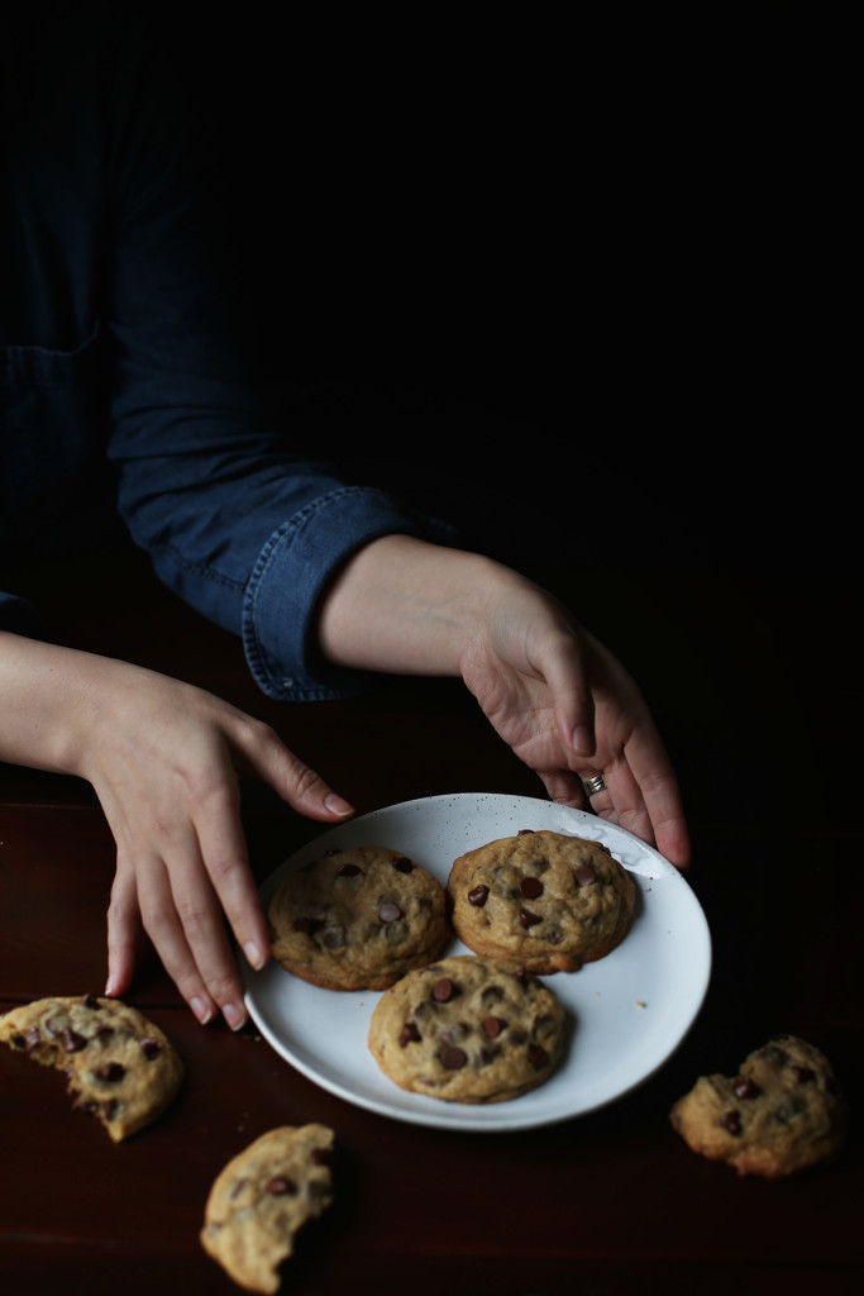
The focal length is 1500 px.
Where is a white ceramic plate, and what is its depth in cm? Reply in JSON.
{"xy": [593, 997], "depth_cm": 62.2}
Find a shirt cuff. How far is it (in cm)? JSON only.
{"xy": [308, 582], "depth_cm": 78.9}
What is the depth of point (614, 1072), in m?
0.59
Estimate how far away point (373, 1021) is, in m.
0.61
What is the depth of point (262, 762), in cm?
66.1
